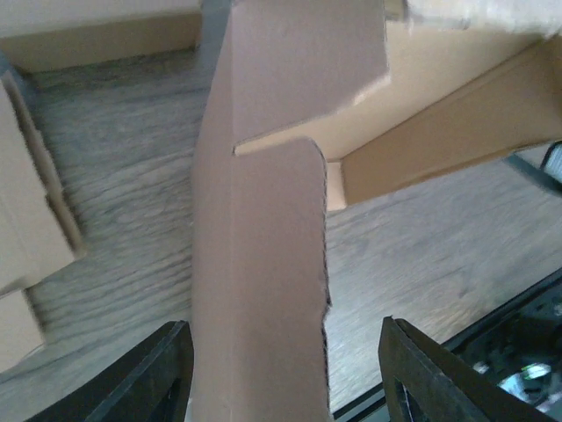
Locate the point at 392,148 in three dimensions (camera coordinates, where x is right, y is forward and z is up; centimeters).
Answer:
(10.3, 32.9, 6.3)

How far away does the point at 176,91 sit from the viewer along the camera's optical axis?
38.0 centimetres

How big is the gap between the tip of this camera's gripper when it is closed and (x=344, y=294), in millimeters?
337

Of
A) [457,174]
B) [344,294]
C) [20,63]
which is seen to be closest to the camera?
[20,63]

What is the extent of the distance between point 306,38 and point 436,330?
45.5 centimetres

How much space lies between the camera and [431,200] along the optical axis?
0.479 m

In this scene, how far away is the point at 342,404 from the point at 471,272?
25.8 centimetres

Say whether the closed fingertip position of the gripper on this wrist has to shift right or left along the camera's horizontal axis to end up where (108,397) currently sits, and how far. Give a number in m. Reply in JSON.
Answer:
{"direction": "left", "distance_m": 0.029}

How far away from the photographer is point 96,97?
1.154 ft

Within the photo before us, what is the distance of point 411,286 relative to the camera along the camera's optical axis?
451mm

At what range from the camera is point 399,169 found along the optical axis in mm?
325

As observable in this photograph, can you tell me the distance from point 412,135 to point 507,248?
1.096 feet

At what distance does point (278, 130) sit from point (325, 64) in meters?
0.024

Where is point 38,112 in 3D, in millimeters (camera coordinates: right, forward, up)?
(-241, 333, 100)

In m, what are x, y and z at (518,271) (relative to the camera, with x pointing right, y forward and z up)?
(0.357, 0.519, -0.087)

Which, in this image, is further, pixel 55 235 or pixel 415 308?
pixel 415 308

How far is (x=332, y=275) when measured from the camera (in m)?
0.416

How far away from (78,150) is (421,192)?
16.52 inches

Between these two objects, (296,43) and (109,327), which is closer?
(296,43)

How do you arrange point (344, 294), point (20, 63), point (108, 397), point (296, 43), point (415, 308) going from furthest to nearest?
point (415, 308) → point (344, 294) → point (20, 63) → point (296, 43) → point (108, 397)

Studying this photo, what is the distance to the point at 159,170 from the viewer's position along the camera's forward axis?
1.194ft

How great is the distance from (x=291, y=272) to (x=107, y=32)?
33.3cm

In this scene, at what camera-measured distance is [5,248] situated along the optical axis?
307 mm

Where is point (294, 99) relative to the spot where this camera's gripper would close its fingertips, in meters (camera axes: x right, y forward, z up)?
(0.002, 0.010, 0.070)

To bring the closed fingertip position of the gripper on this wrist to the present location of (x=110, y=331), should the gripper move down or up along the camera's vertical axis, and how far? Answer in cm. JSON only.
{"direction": "down", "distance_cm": 7.9}

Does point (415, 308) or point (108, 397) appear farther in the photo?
point (415, 308)

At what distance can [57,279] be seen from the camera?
0.322 metres
